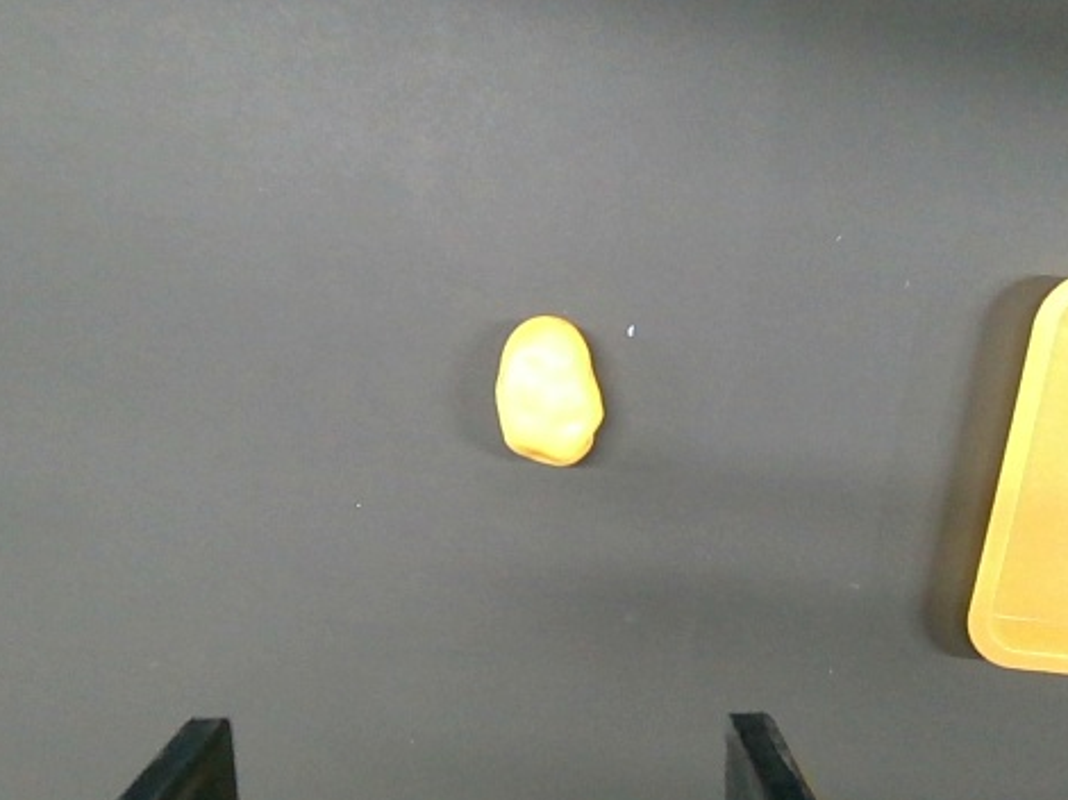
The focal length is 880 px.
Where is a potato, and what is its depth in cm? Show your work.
Position in the image: (548, 389)
Edge pixels: (528, 318), (565, 468)
Apparent span = sqrt((565 - 528)^2 + (468 - 318)^2) = 154 px
Actual span ≈ 9.7 cm
Depth = focal length * actual span / apparent span = 880 * 9.7 / 154 = 55.4 cm
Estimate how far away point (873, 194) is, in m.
0.547
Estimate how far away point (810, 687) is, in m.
0.622
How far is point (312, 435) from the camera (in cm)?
59.4
